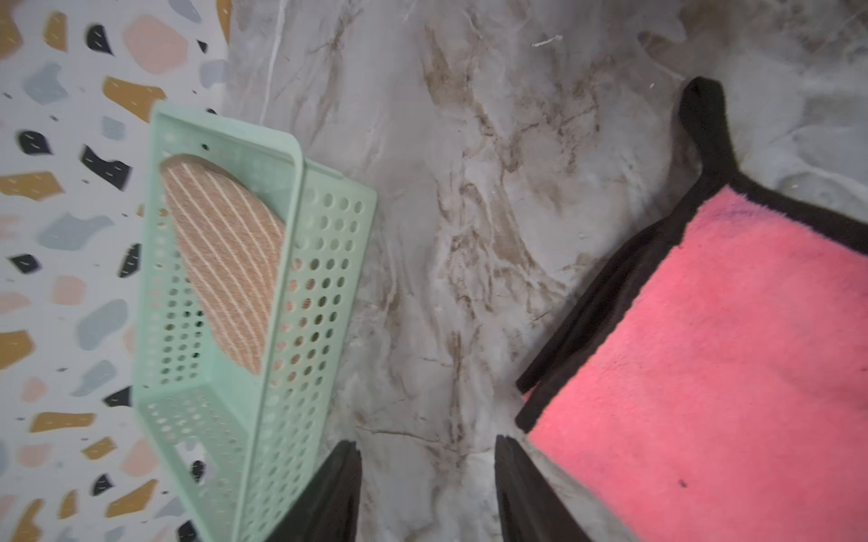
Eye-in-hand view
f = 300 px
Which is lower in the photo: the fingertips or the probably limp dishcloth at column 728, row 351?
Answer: The fingertips.
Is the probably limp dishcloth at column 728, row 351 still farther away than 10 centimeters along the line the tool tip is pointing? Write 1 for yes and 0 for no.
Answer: 0
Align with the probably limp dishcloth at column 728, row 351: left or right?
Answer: Right.
